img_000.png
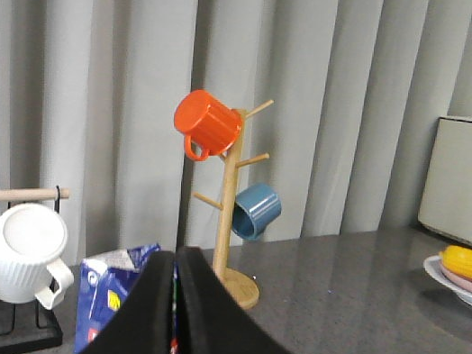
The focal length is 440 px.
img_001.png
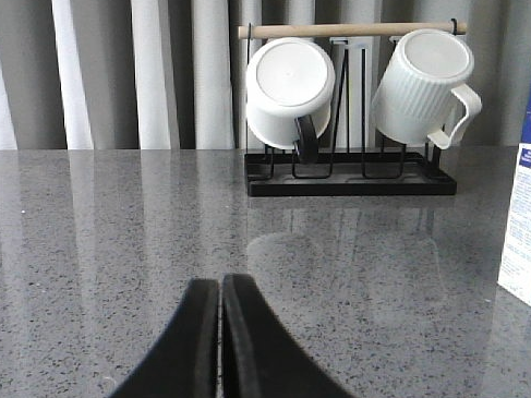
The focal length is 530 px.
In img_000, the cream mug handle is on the left.
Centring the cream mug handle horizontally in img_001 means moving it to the left.
